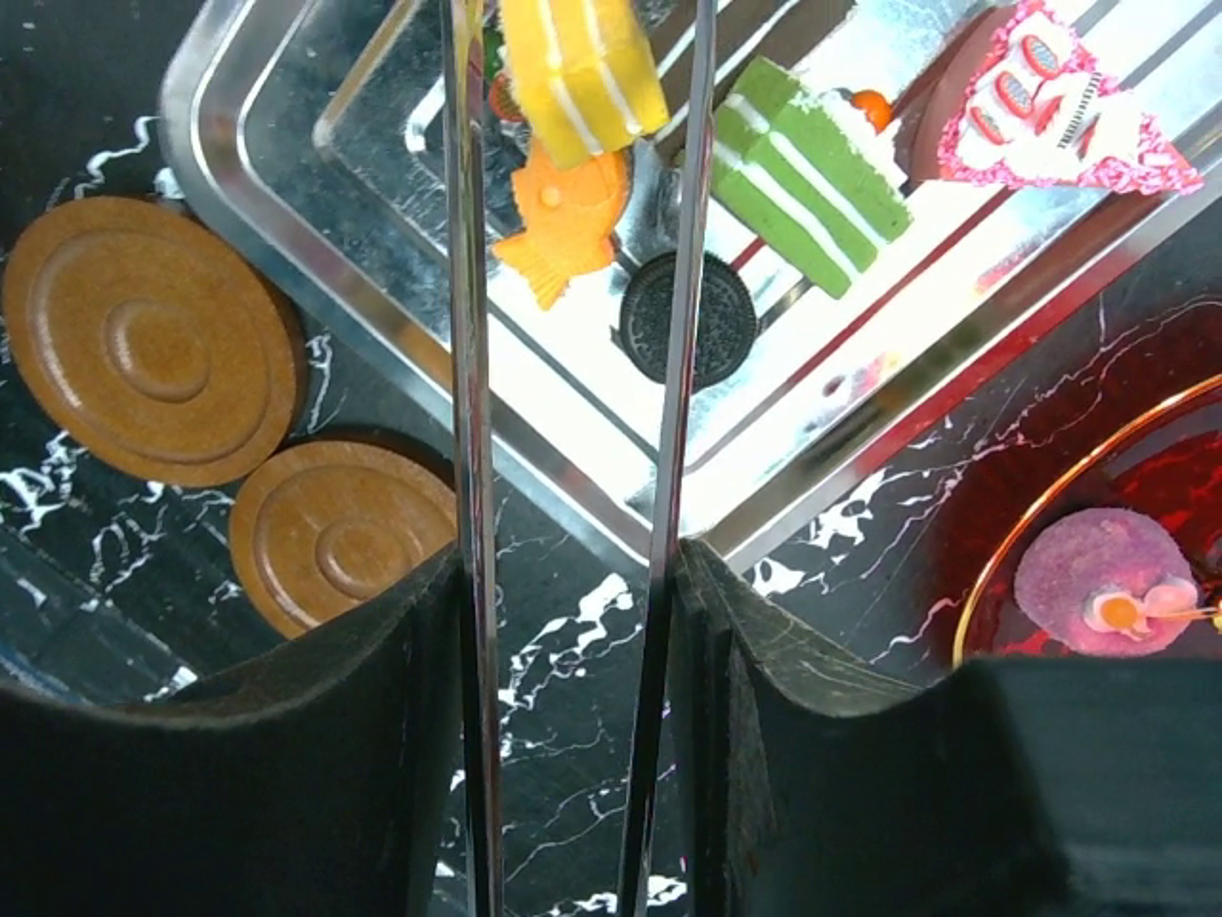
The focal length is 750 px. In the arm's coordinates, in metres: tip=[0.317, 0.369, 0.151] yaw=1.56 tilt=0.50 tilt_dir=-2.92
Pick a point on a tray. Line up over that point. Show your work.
Tray: pixel (298, 104)
Going straight down, the gripper lands at: (626, 372)
Error right in the image ≈ -0.109 m
Error up in the image ≈ 0.088 m
Image right, in the arm's axes = (cos(yaw), sin(yaw)) = (cos(1.56), sin(1.56)) = (0.011, 1.000)
Image up, in the arm's axes = (-sin(yaw), cos(yaw)) = (-1.000, 0.011)
Move = error right × image right + error up × image up = -0.109 × (0.011, 1.000) + 0.088 × (-1.000, 0.011) = (-0.089, -0.108) m
Goal = tip + move = (0.317, 0.369) + (-0.089, -0.108) = (0.228, 0.261) m
Distance to move = √((-0.089)² + (-0.108)²) = 0.140 m
Lined up before the move (within 0.02 m)? 0.140 ≥ 0.02, so no
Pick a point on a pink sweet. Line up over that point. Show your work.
Pink sweet: pixel (1093, 553)
Going straight down, the gripper lands at: (626, 372)
Error right in the image ≈ 0.166 m
Error up in the image ≈ -0.051 m
Image right, in the arm's axes = (cos(yaw), sin(yaw)) = (cos(1.56), sin(1.56)) = (0.011, 1.000)
Image up, in the arm's axes = (-sin(yaw), cos(yaw)) = (-1.000, 0.011)
Move = error right × image right + error up × image up = 0.166 × (0.011, 1.000) + (-0.051) × (-1.000, 0.011) = (0.053, 0.165) m
Goal = tip + move = (0.317, 0.369) + (0.053, 0.165) = (0.370, 0.534) m
Distance to move = √(0.053² + 0.165²) = 0.173 m
Lined up before the move (within 0.02 m)? 0.173 ≥ 0.02, so no
